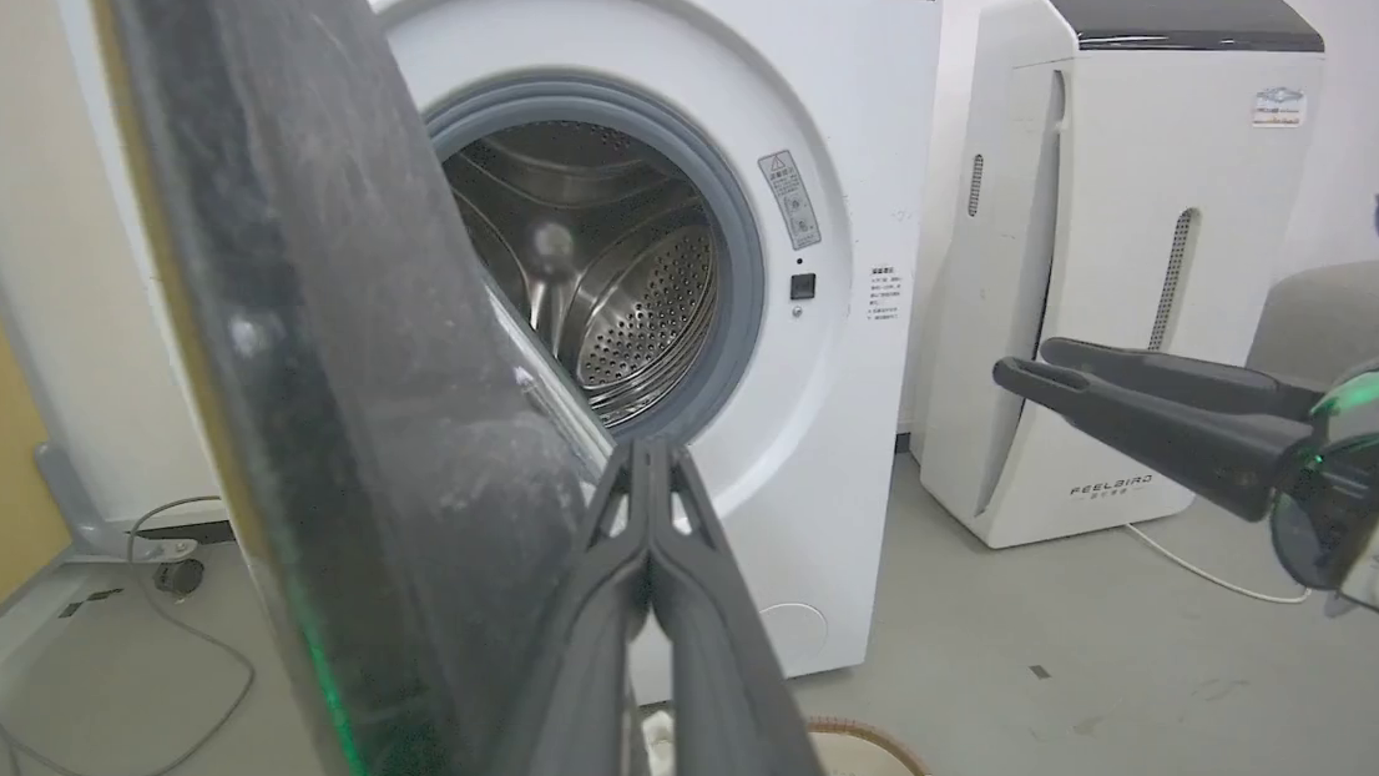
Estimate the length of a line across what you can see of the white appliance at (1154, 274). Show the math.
Actual span ≈ 41.8 cm
Edges: (951, 240), (1266, 293)
Apparent span = √((1266 − 951)² + (293 − 240)²) = 319 px
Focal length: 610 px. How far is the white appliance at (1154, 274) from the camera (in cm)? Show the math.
Depth = focal length × actual span ÷ apparent span = 610 × 41.8 ÷ 319 = 79.9 cm
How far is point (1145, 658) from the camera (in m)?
0.728
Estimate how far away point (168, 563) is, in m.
0.950
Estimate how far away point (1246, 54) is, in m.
0.654
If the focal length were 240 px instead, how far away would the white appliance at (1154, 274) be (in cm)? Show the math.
Depth = focal length × actual span ÷ apparent span = 240 × 41.8 ÷ 319 = 31.4 cm
